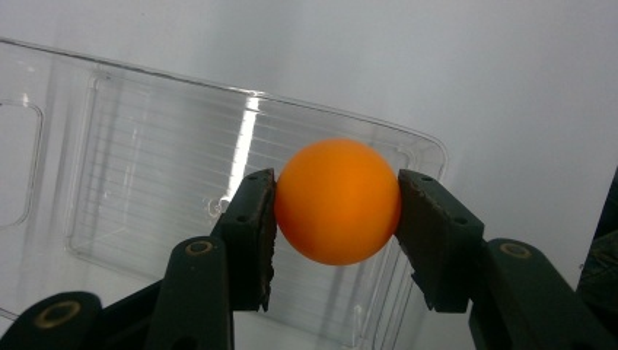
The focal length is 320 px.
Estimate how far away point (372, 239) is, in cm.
8.1
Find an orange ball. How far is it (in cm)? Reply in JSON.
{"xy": [337, 200], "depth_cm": 7.8}
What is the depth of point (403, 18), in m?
0.210
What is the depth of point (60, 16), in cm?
25.1
